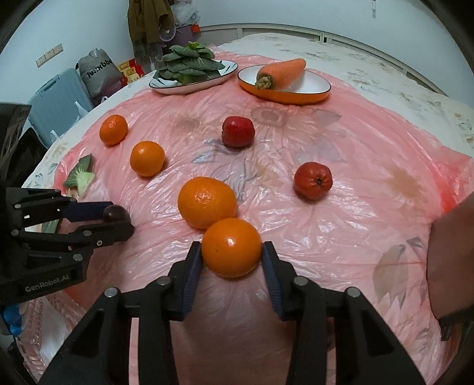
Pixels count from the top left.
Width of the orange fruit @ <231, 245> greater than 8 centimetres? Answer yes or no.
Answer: No.
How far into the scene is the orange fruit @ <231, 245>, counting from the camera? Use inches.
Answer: 4.0
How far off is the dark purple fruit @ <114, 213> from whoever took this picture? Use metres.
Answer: 0.133
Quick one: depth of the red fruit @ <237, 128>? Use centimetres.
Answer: 17.0
